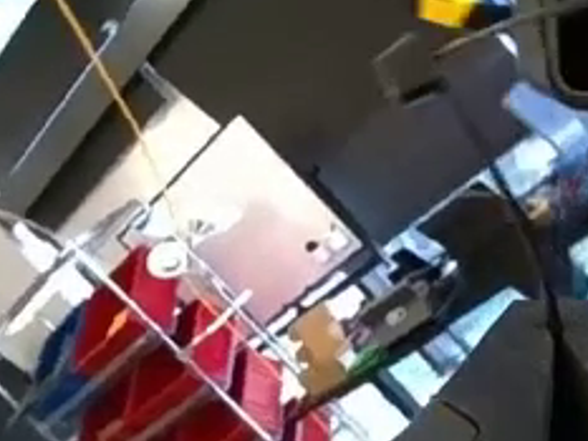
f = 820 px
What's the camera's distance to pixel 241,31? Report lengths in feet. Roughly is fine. 13
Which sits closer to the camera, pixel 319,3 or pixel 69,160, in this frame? pixel 319,3
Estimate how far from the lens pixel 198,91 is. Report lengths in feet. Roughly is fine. 13
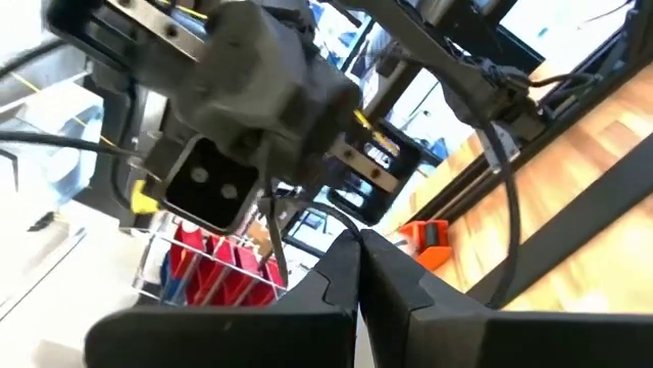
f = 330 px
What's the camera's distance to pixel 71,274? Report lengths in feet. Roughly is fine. 13
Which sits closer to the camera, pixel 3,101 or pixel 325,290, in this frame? pixel 325,290
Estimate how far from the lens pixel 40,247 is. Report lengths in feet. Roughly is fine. 12
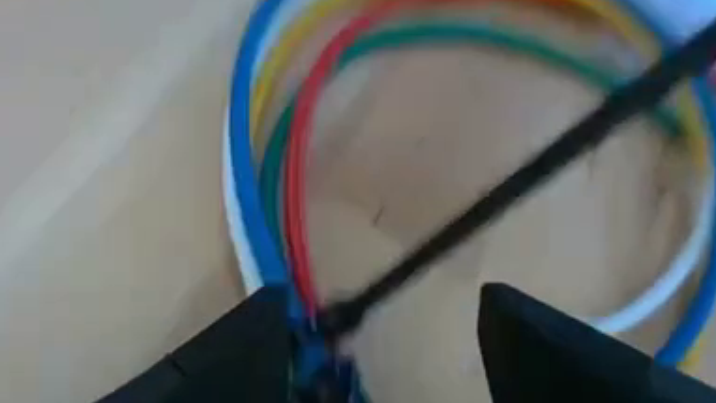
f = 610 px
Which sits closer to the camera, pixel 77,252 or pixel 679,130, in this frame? pixel 77,252
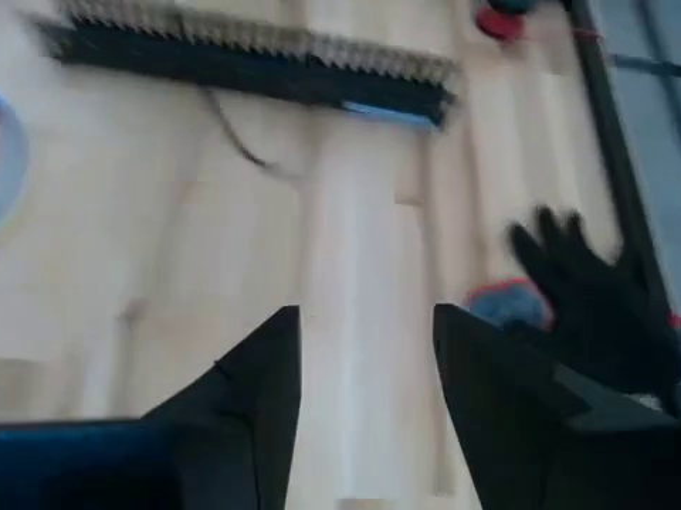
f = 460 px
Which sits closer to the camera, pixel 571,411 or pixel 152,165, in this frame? pixel 571,411
